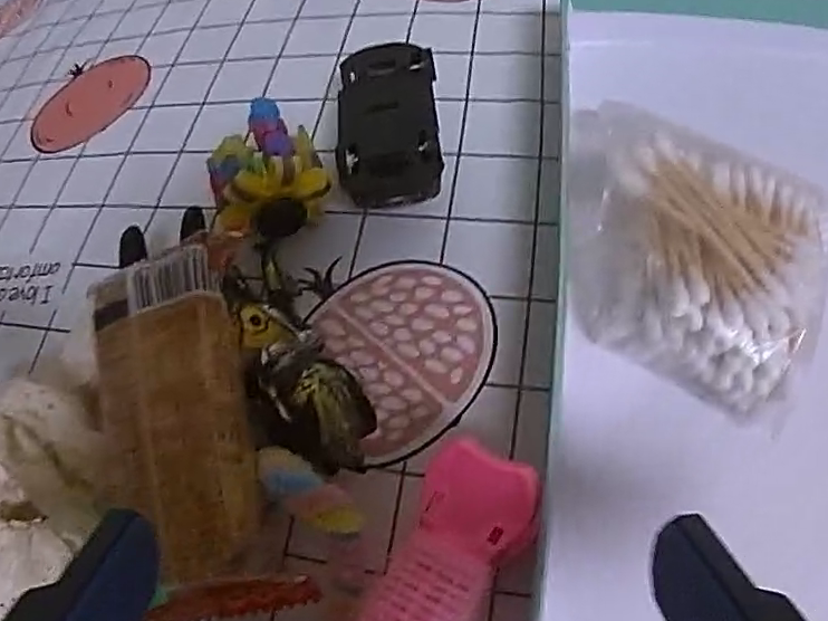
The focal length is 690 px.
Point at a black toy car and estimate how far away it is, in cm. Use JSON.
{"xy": [388, 151], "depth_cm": 21.1}
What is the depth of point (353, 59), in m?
0.244
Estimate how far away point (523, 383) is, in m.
0.194
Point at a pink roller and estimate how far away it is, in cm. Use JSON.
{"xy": [475, 518], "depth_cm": 15.1}
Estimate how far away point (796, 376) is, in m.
0.154
